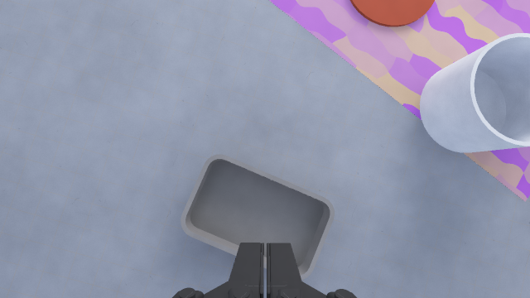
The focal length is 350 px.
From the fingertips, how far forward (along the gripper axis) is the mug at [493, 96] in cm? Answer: 22 cm.
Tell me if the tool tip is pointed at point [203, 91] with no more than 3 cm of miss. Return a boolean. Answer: False
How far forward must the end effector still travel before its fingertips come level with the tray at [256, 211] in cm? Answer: 18 cm.
